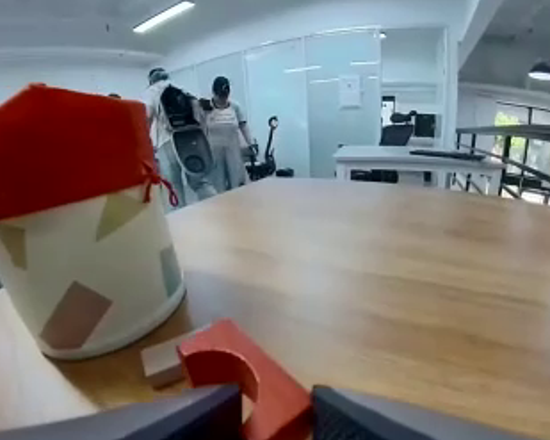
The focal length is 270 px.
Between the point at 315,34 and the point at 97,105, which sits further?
the point at 315,34

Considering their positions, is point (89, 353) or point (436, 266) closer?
point (89, 353)

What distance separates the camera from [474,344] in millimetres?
168

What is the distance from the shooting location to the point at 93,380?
0.164 m

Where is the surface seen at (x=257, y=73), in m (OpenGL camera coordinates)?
(-0.287, 2.338, -4.125)

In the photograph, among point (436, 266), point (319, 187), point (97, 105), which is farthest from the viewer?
point (319, 187)

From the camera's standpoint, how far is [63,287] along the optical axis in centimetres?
16.6

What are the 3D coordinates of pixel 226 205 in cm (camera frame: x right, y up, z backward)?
(-11.3, 3.4, -63.0)

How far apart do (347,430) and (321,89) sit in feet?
13.829

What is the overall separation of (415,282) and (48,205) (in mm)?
329

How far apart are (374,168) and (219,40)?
4.120 m

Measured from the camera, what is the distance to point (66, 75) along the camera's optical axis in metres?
3.608

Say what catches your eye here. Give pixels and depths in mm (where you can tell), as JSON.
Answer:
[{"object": "arch block", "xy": [248, 380]}, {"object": "container", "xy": [73, 243], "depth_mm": 165}, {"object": "tan block", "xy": [164, 364], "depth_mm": 163}]

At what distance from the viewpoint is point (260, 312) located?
0.238m

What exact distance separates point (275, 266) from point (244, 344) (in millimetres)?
209

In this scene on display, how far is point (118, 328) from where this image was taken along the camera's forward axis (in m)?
0.193

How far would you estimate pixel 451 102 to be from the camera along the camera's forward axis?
10.077ft

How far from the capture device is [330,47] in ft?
11.505
